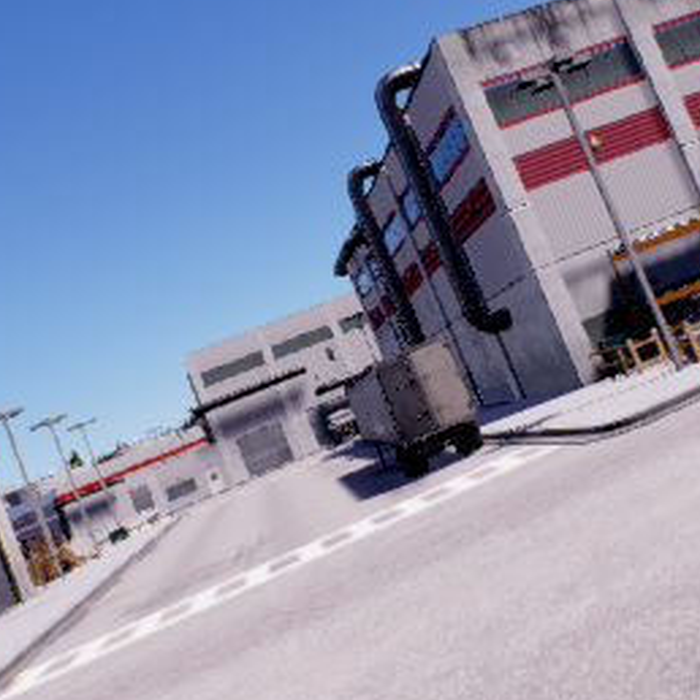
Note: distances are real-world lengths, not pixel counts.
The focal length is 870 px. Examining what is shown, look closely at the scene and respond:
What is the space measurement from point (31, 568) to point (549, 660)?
51871 mm

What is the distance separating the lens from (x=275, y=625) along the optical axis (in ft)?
50.7

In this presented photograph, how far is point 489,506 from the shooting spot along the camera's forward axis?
58.6ft

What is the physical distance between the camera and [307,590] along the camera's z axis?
1740cm

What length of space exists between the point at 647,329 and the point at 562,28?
1280 centimetres

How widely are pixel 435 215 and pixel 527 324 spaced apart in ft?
21.0

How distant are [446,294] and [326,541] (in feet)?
85.4

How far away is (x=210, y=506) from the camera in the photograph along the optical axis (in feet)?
243

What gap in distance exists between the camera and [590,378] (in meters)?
32.6

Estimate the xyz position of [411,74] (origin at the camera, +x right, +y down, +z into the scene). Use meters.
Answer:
(2.96, -12.59, 38.78)

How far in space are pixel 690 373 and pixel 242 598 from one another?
13083mm

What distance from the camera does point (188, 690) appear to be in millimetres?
13547

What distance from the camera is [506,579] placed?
38.7ft

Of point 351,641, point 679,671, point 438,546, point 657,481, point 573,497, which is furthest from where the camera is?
point 438,546

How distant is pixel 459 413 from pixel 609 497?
14.3m

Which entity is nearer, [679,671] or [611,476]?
[679,671]

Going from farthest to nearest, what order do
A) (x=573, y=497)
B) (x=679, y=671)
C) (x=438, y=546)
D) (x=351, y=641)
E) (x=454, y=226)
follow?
(x=454, y=226), (x=438, y=546), (x=573, y=497), (x=351, y=641), (x=679, y=671)

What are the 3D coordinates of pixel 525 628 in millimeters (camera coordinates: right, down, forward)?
(1968, 3022, 9515)

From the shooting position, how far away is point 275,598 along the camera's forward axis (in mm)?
18071

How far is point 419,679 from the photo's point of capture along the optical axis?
9425 millimetres

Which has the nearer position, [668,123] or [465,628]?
[465,628]

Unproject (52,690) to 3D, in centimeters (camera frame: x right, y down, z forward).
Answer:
(-584, 681, 1868)

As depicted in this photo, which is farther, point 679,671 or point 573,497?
point 573,497
